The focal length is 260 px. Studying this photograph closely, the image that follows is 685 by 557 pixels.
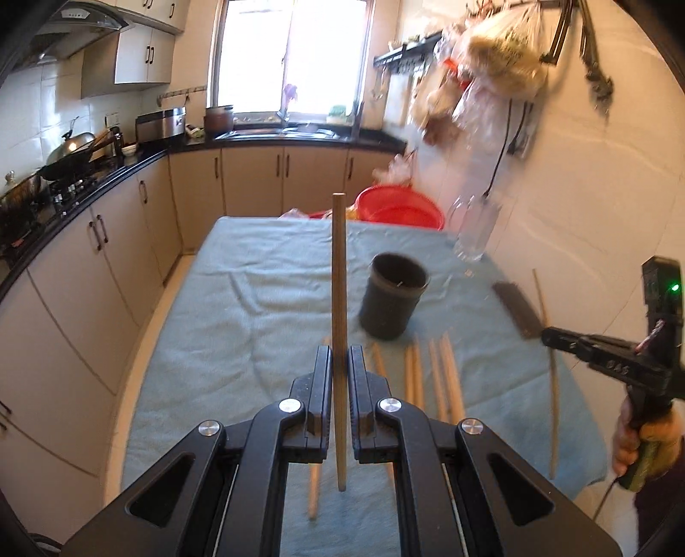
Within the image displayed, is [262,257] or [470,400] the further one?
[262,257]

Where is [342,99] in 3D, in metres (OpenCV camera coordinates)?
(0.018, -1.421, 1.646)

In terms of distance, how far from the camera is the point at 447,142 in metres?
0.955

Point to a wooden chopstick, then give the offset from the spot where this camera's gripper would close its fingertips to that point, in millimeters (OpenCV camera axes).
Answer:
[338, 274], offset (0, -39, -23)

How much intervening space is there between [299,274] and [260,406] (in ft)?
0.831

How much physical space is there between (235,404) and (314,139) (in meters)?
1.417

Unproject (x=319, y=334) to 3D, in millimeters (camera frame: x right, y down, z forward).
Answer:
(-29, 69, 369)

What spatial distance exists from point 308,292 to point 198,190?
1380 mm

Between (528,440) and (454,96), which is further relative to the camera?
(454,96)

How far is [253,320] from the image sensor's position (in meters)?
0.370

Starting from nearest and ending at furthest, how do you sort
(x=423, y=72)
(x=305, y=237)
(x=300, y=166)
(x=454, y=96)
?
1. (x=305, y=237)
2. (x=454, y=96)
3. (x=423, y=72)
4. (x=300, y=166)

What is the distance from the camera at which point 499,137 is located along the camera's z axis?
2.019 feet

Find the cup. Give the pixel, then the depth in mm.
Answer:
(392, 296), 325 mm

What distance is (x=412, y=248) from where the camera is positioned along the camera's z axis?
0.601 meters

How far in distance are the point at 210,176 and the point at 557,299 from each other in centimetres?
170.8

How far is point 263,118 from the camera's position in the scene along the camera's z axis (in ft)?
5.436

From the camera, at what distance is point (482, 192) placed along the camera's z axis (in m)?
0.779

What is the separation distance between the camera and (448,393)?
0.311 m

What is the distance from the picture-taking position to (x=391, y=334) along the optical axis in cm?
37.0
